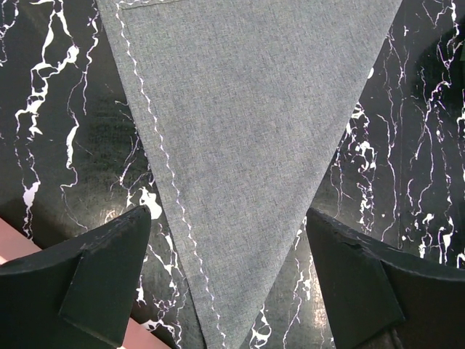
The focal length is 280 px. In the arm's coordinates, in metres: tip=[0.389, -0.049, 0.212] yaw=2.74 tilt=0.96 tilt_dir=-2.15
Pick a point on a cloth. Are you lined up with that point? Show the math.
Cloth: pixel (243, 90)
Spot straight below the gripper: (191, 204)
Offset right in the image ≈ 0.062 m
Offset up in the image ≈ 0.146 m
Image right, in the arm's axes = (cos(yaw), sin(yaw)) = (cos(2.74), sin(2.74)) = (-0.920, 0.391)
Image up, in the arm's axes = (-sin(yaw), cos(yaw)) = (-0.391, -0.920)
Move = offset right × image right + offset up × image up = 0.062 × (-0.920, 0.391) + 0.146 × (-0.391, -0.920) = (-0.114, -0.110) m
New position = tip + move = (0.389, -0.049) + (-0.114, -0.110) = (0.275, -0.159) m
Length of the move = √((-0.114)² + (-0.110)²) = 0.158 m
Lined up (within 0.02 m)? 0.158 ≥ 0.02, so no
